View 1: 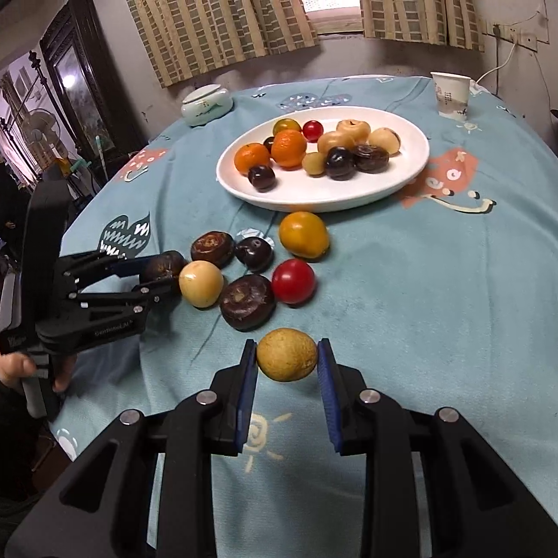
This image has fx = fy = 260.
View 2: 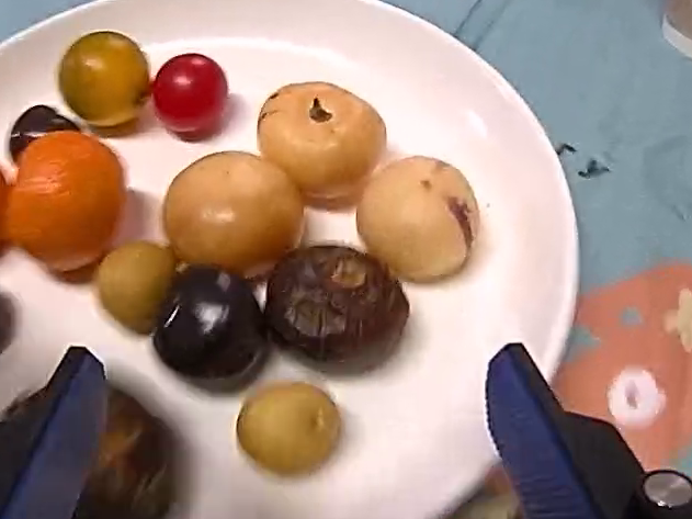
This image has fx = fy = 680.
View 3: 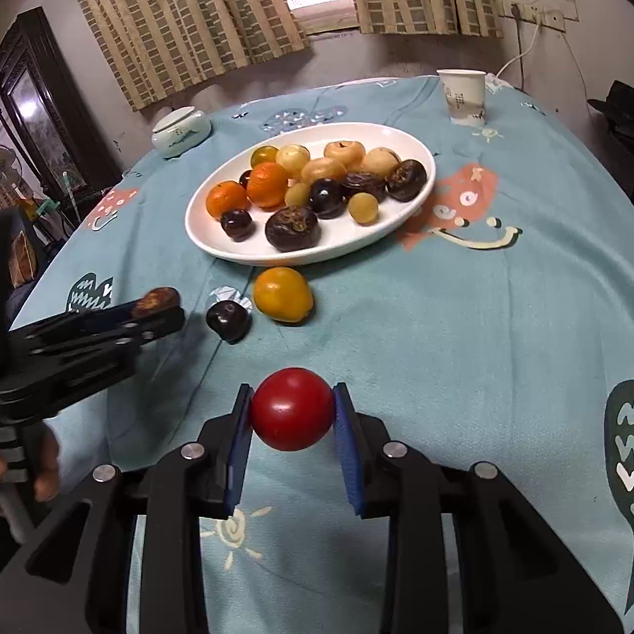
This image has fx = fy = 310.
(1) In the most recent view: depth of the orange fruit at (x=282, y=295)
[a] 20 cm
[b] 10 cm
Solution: a
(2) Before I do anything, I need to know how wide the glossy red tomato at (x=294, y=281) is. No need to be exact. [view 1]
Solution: 3 cm
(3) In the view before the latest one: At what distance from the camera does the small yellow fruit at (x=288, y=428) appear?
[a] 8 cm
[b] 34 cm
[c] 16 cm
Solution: c
